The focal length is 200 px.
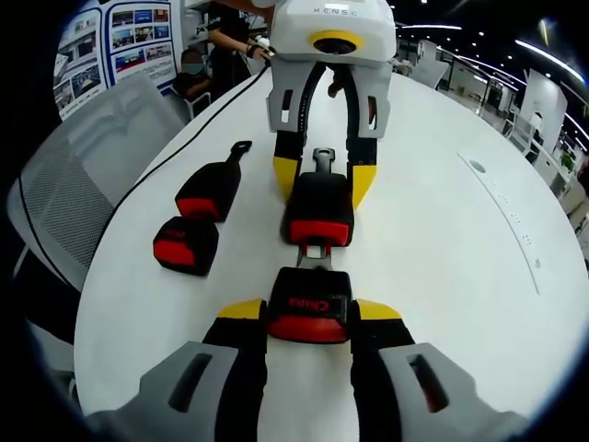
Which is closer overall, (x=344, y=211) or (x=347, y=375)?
(x=347, y=375)

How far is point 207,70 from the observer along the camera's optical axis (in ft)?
2.988

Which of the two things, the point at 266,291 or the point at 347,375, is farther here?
the point at 266,291

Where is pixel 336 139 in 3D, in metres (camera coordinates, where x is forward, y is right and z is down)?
(0.277, 0.055, -0.116)

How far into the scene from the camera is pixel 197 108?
4.956ft

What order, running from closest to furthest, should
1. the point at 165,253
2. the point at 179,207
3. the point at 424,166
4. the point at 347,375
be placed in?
the point at 347,375 → the point at 165,253 → the point at 179,207 → the point at 424,166

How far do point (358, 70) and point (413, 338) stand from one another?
7.86 inches

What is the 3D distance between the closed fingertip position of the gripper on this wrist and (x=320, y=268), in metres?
0.029

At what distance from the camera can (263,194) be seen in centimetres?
19.9

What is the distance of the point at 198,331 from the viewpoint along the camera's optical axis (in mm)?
110

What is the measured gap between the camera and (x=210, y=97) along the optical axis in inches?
58.85

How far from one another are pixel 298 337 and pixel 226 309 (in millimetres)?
42

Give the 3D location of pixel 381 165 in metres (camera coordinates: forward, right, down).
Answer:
(0.232, 0.106, -0.066)

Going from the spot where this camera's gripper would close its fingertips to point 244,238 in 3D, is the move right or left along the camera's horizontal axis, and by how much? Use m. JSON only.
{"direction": "left", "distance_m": 0.053}

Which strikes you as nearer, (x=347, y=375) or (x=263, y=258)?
(x=347, y=375)

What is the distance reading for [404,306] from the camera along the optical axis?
0.120m

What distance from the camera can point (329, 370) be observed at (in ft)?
0.310

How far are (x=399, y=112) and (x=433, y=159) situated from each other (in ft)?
0.734

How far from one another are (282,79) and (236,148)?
0.157 m

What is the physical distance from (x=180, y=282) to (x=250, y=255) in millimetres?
67

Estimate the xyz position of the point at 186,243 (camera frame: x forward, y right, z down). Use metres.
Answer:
(0.122, -0.082, 0.020)

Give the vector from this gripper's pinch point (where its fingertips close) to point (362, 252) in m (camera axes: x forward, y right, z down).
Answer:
(0.027, 0.047, -0.032)

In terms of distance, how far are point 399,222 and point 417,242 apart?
0.027m

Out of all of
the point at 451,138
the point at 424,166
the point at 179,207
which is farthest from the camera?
the point at 451,138

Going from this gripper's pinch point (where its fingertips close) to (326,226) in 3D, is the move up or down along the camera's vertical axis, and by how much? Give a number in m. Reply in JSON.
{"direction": "up", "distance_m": 0.055}

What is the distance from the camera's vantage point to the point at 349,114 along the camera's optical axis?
14.0 cm

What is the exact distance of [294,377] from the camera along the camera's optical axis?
92 millimetres
